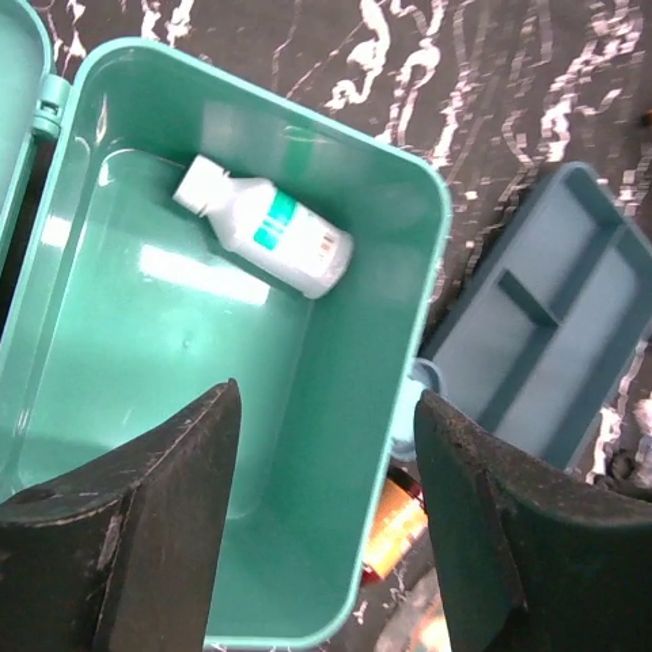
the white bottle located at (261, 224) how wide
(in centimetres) roughly 4.1 cm
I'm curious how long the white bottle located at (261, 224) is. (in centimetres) roughly 10.0 cm
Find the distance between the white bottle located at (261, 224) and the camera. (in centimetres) roughly 28.5 cm
